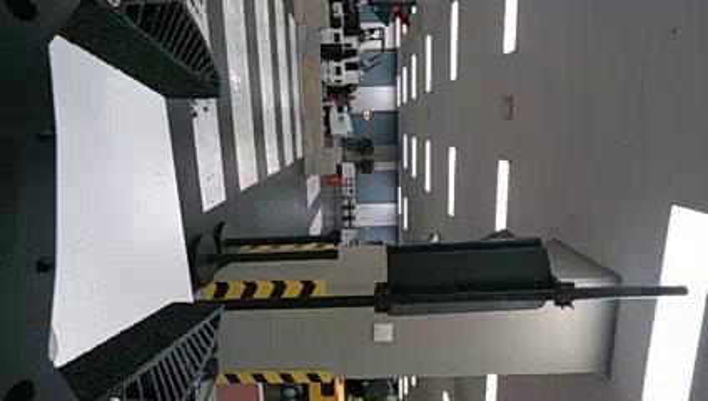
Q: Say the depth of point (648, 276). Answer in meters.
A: Around 2.067 m.
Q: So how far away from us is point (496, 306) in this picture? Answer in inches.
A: Around 66.5 in.
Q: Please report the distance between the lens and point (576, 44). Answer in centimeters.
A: Around 271.1 cm.
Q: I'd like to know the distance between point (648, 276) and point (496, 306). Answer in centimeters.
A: Around 109.1 cm.
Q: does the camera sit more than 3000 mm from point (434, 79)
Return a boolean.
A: True
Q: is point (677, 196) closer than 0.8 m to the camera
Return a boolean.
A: False
